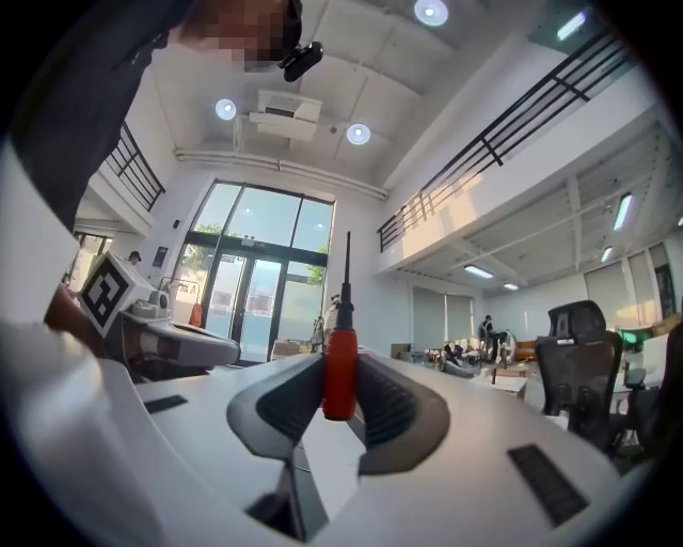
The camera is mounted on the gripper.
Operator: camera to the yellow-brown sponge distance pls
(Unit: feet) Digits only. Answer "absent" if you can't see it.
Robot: absent
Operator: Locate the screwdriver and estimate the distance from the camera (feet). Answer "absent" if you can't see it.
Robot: column 339, row 374, 0.3 feet
